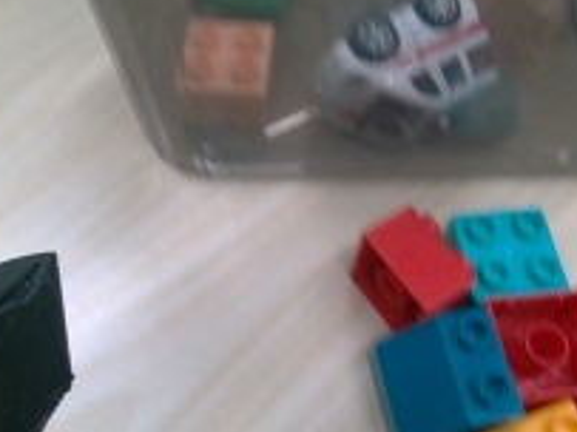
### What is the depth value of the blue brick @ x=447, y=376?
The blue brick @ x=447, y=376 sits about 6.7 inches away.

### How far does the small toy car @ x=410, y=55 lie from the point of view of this shot?
6.6 inches or so.

### Is the camera closer to the spot at x=245, y=254 than to the spot at x=32, y=12? True or false?
true

### Find the depth of the dark red brick @ x=549, y=348.
Depth: 7.2 inches.

### At what distance from the camera does the teal brick @ x=507, y=251 appear?
Approximately 7.8 inches.

